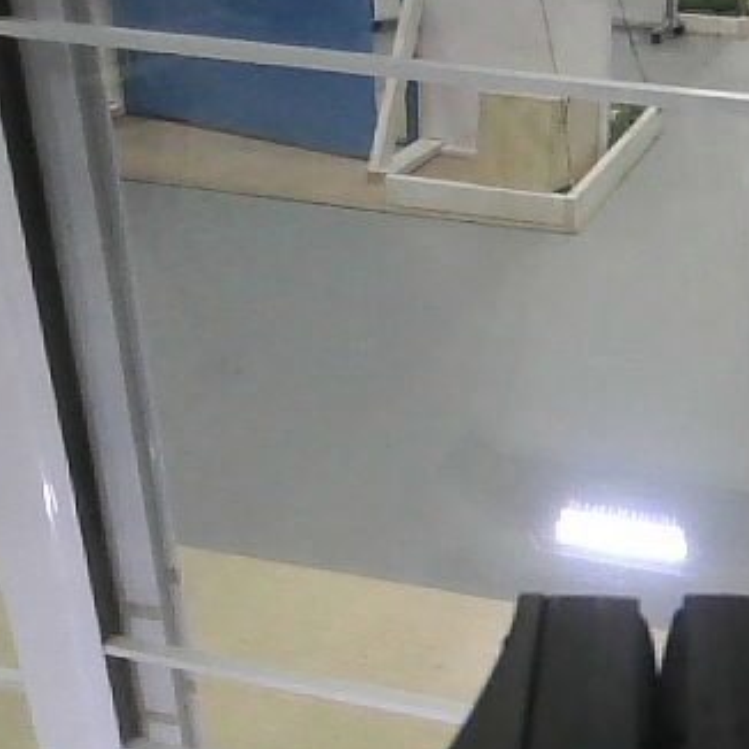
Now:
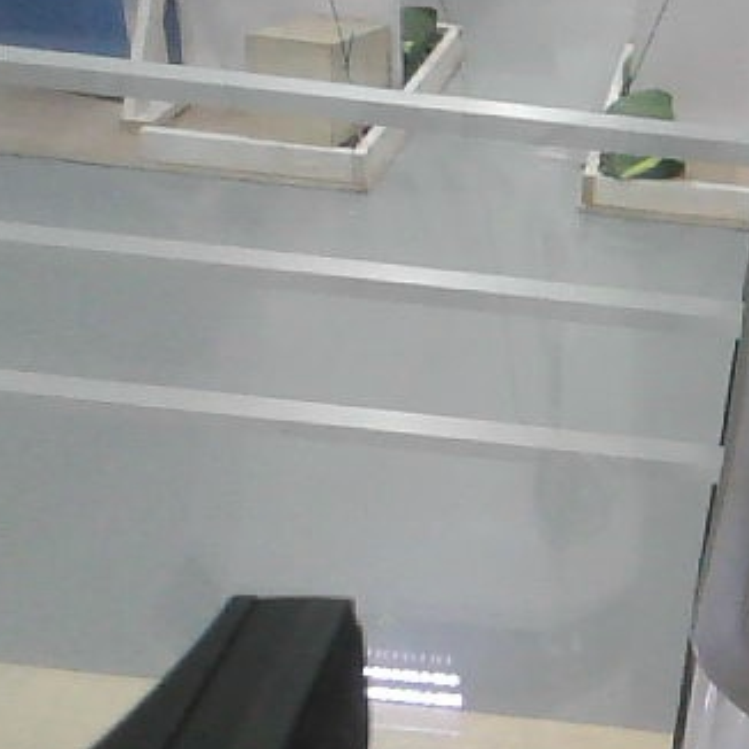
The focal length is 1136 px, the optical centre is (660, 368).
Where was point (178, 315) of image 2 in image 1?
[552, 17]
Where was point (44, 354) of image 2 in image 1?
[455, 55]
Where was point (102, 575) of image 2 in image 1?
[468, 252]
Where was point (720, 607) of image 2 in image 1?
out of view
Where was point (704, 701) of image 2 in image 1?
out of view
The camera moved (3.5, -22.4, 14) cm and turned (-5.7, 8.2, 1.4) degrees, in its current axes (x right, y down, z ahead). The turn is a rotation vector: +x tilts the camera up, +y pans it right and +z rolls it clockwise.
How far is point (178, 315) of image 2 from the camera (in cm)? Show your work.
In image 1: (552, 17)
Lens distortion: small
With the camera's turn undone = (552, 17) rotated by (5.7, -8.2, -1.4) degrees = (366, -117)
Disparity in y = -117 − 315 = -432 px
Pixels from centre = -117 − 368 = -485 px
Depth = (focal length × move down − pixels from centre × move ahead) ÷ disparity = (1136 × (-22.4) − (-485) × 14) ÷ (-432) = (-25446.4 − (-6790)) ÷ (-432) = -18656.4 ÷ (-432) = 43.2 cm
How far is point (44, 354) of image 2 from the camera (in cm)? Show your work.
In image 1: (455, 55)
Lens distortion: small
With the camera's turn undone = (455, 55) rotated by (5.7, -8.2, -1.4) degrees = (261, -78)
Disparity in y = -78 − 354 = -432 px
Pixels from centre = -78 − 368 = -446 px
Depth = (focal length × move down − pixels from centre × move ahead) ÷ disparity = (1136 × (-22.4) − (-446) × 14) ÷ (-432) = (-25446.4 − (-6244)) ÷ (-432) = -19202.4 ÷ (-432) = 44.5 cm
